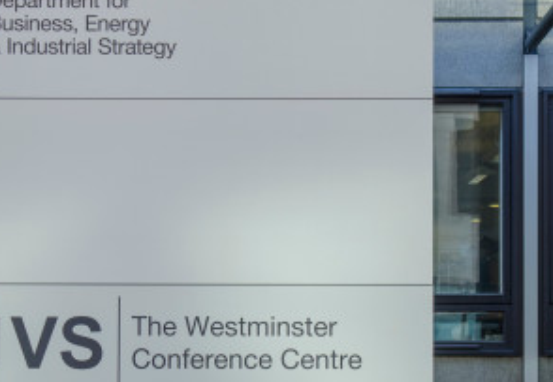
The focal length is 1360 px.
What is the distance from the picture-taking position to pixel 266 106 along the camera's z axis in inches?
241

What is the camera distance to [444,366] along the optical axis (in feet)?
45.7

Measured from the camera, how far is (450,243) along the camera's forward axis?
1422 centimetres

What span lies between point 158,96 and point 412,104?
3.71ft

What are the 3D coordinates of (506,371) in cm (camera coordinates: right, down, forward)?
(236, 185, 1393)

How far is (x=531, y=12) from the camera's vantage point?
561 inches

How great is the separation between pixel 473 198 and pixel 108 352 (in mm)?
8754

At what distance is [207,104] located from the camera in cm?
611

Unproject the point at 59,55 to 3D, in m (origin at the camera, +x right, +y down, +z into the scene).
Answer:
(-0.97, -0.60, 6.12)

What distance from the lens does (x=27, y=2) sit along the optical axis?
612 cm

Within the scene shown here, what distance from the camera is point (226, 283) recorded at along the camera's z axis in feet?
19.7

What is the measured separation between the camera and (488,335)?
1400 cm

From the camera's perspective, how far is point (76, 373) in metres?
5.96

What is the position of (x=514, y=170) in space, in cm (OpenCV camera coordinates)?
(243, -21, 1406)
